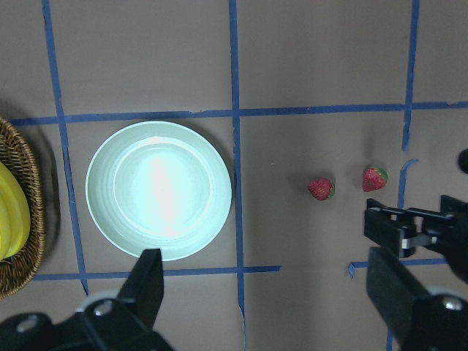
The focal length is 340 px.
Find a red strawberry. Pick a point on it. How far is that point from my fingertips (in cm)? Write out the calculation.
Where the fingertips would meet: pixel (264, 257), depth ≈ 15.9 cm
Red strawberry: pixel (320, 188), depth ≈ 46.2 cm
Forward = object depth - fingertip depth = 46.2 - 15.9 = 30.3 cm
Right of the fingertips ≈ 9.7 cm
Down from the fingertips ≈ -2.0 cm
Distance = √(forward² + right² + down²) = √(30.3² + 9.7² + (-2.0)²) = 31.9 cm
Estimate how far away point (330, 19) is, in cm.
44.7
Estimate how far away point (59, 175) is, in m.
0.481
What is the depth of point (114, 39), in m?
0.445
